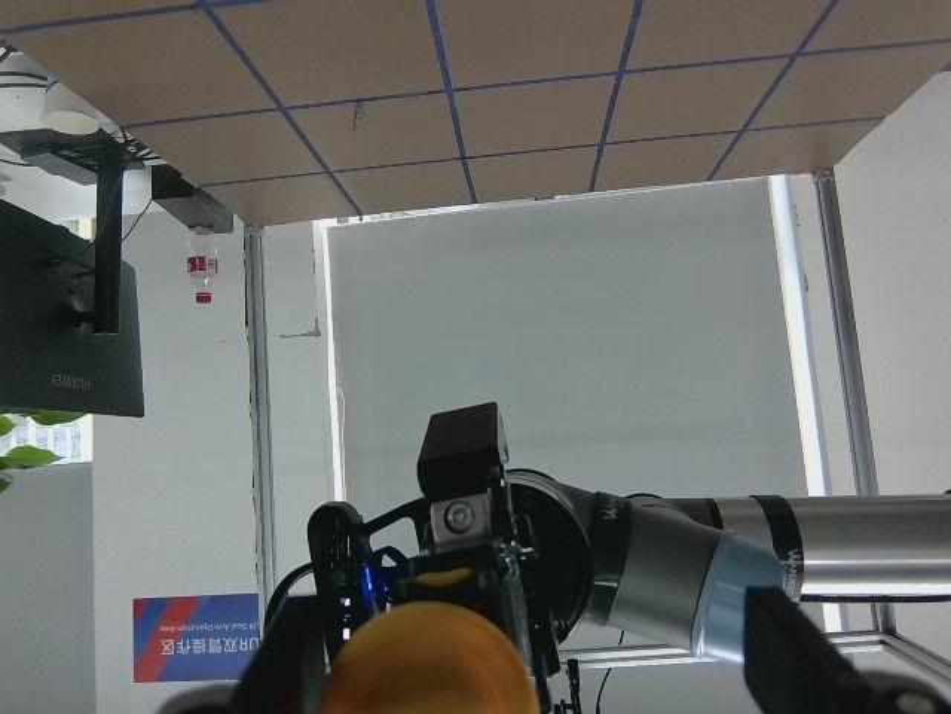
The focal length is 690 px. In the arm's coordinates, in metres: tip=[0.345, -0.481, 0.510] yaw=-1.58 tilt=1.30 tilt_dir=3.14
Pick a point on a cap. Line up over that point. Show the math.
Cap: pixel (433, 655)
Spot straight below the gripper: (530, 608)
Gap right in the picture ≈ -0.021 m
Gap up in the picture ≈ 0.021 m (as if seen from straight overhead; perspective puts the point's pixel below the landing spot)
Picture right, in the arm's axes = (cos(yaw), sin(yaw)) = (cos(-1.58), sin(-1.58)) = (-0.009, -1.000)
Picture up, in the arm's axes = (-sin(yaw), cos(yaw)) = (1.000, -0.009)
Move = gap right × picture right + gap up × picture up = -0.021 × (-0.009, -1.000) + 0.021 × (1.000, -0.009) = (0.021, 0.021) m
Target = tip + move = (0.345, -0.481) + (0.021, 0.021) = (0.366, -0.460) m
Length of the move = √(0.021² + 0.021²) = 0.030 m
Lined up to begin with (within 0.02 m)? 0.030 ≥ 0.02, so no
